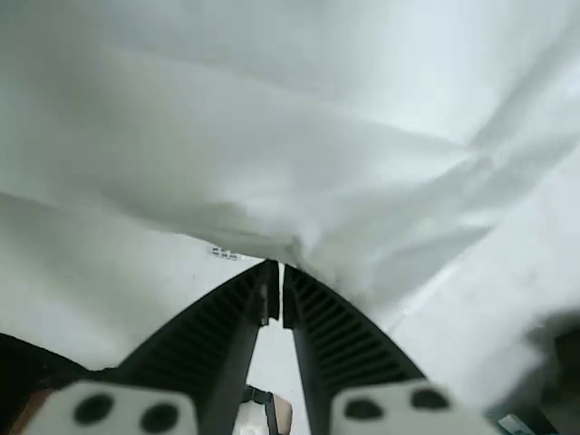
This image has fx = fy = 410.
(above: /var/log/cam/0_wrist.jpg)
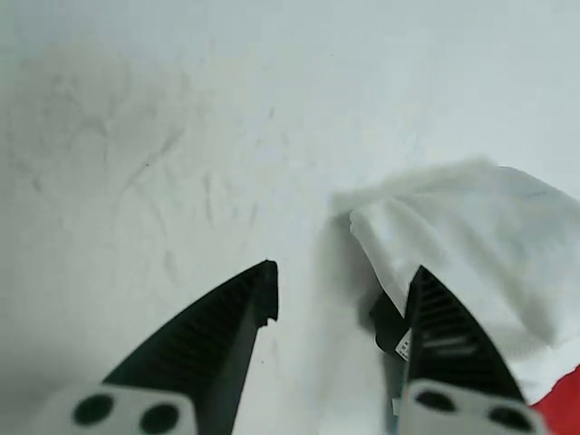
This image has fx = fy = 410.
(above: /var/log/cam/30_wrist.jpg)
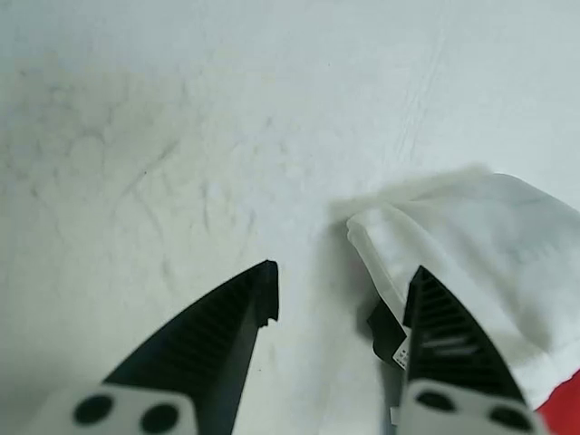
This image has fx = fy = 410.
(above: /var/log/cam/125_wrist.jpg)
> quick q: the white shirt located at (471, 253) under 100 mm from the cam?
No.
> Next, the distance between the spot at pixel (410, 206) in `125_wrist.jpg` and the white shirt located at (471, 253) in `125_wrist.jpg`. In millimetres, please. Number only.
60
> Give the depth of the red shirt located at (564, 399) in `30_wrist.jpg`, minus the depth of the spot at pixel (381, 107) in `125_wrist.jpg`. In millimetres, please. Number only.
-67
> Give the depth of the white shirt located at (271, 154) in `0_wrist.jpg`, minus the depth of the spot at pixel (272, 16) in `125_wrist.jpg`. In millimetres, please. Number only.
-179
